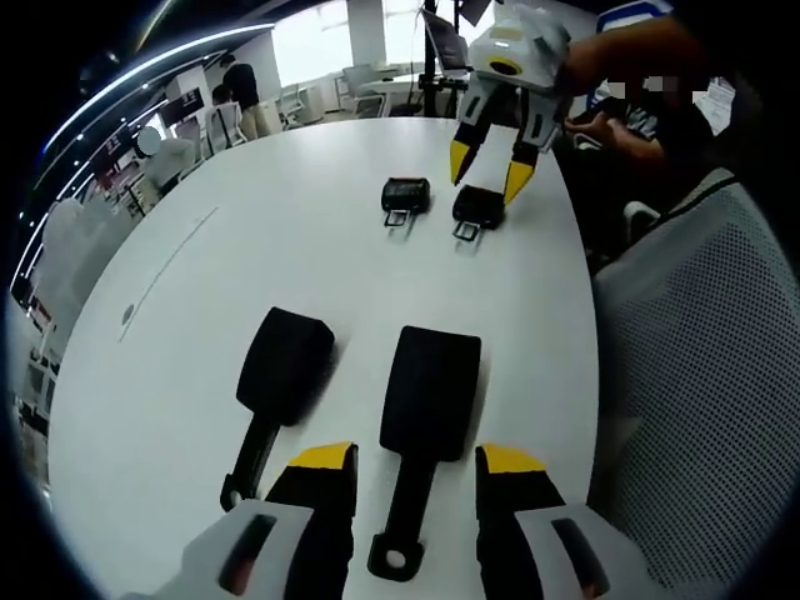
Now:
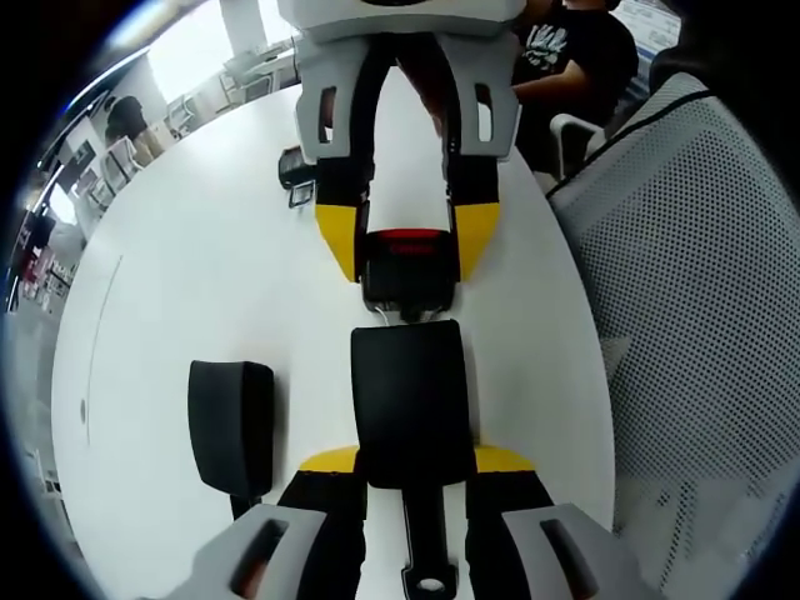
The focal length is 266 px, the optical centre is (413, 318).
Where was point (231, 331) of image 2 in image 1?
[307, 302]
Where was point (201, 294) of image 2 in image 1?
[289, 266]
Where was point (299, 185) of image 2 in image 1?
[396, 211]
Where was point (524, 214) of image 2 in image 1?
[567, 282]
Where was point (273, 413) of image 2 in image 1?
[321, 371]
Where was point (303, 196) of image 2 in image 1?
[396, 221]
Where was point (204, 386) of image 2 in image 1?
[276, 329]
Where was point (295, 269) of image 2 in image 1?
[375, 273]
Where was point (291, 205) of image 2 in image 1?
[386, 224]
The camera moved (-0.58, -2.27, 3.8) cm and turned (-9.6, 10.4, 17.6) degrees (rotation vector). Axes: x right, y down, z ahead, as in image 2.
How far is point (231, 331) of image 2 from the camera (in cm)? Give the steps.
Same point in image 1: (307, 302)
Lens distortion: too large to triangulate
Estimated depth ≈ 15.1 cm
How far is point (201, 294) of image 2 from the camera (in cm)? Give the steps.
Same point in image 1: (289, 266)
Lens distortion: too large to triangulate
Estimated depth ≈ 16.4 cm
